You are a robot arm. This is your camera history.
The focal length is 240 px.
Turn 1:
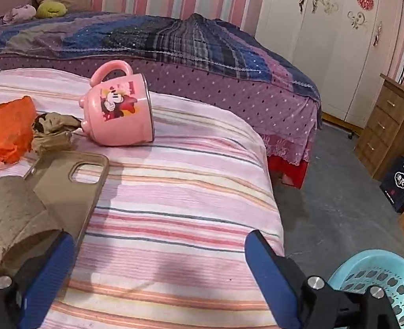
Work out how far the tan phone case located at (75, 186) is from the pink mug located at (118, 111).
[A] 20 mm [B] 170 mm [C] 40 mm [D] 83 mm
[D]
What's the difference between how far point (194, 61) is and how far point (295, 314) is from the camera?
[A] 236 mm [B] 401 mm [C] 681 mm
[C]
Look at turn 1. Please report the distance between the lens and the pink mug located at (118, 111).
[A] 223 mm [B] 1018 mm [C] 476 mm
[A]
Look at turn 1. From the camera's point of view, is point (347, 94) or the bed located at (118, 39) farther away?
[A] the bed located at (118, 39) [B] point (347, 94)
[B]
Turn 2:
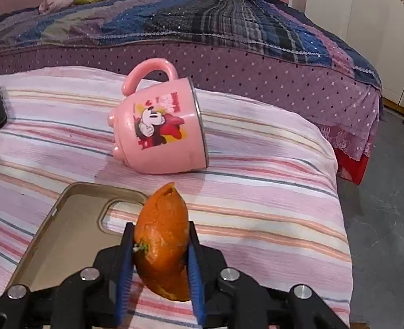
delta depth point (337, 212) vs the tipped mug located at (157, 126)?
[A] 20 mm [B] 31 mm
[B]
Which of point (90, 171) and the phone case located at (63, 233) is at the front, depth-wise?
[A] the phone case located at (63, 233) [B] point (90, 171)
[A]
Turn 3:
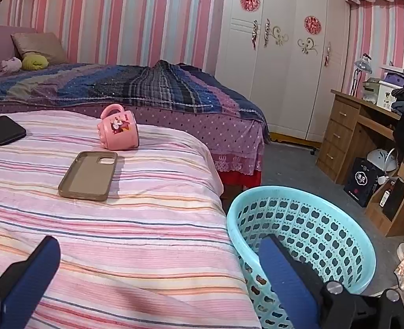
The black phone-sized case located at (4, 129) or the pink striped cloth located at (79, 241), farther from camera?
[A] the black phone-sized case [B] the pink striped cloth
[A]
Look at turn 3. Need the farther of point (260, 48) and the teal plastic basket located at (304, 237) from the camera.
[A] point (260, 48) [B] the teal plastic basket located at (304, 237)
[A]
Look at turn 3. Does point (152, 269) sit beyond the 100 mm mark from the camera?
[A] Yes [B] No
[A]
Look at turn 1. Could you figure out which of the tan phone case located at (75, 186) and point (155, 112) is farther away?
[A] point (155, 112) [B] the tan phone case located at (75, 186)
[A]
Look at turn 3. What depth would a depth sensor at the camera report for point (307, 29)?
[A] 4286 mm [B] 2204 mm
[B]
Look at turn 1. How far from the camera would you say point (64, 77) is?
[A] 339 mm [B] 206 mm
[A]
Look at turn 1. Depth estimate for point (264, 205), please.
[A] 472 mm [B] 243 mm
[B]
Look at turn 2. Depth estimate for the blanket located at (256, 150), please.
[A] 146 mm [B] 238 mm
[B]
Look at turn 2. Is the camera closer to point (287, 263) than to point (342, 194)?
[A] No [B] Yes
[B]
